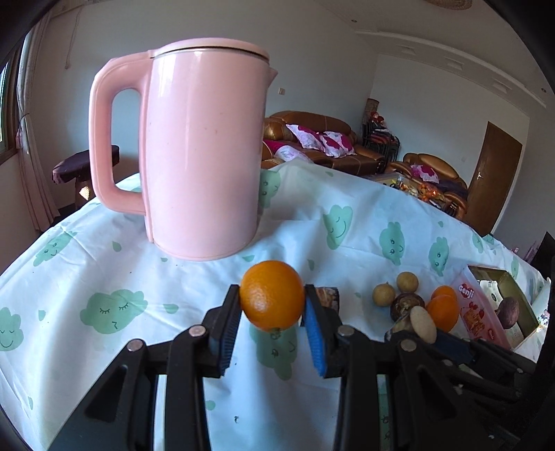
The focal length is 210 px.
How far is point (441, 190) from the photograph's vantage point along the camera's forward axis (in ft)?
8.089

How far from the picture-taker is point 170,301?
0.164 metres

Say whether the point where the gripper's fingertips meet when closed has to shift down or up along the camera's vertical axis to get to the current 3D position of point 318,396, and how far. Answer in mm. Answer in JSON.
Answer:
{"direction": "down", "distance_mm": 77}

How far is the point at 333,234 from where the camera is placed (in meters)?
0.272

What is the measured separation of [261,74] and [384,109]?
4.757 metres

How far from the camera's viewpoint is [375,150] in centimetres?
344.1

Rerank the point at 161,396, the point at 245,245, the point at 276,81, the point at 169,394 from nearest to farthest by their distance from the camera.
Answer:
the point at 169,394
the point at 161,396
the point at 245,245
the point at 276,81

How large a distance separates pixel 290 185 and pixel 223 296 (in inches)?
6.89

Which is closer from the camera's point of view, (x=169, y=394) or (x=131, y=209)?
(x=169, y=394)

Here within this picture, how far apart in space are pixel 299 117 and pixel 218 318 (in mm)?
2863

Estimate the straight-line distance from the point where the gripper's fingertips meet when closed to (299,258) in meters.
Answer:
0.090

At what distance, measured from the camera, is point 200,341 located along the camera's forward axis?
0.235ft

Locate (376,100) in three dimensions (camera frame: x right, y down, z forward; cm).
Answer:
(224.0, -291.4, 343.3)

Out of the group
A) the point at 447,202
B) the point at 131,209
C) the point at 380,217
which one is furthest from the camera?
the point at 447,202

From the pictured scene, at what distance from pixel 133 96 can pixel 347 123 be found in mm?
3542

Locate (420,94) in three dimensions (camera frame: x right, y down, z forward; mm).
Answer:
(2952, -2808, 2671)

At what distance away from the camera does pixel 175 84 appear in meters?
0.123

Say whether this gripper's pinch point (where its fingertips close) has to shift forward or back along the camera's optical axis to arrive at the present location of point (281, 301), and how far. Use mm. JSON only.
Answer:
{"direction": "back", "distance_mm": 31}

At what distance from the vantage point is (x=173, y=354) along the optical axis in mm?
60

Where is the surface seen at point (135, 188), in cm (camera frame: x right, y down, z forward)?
(-20.4, -7.3, 26.7)

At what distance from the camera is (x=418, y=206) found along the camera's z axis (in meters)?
0.284

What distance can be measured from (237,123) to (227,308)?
0.481 ft

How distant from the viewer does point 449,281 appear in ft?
0.770

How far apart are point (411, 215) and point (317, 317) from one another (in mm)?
286

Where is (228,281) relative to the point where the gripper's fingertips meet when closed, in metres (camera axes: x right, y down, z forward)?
(-0.040, 0.007, 0.066)

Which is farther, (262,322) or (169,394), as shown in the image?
(262,322)

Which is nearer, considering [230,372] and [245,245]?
[230,372]
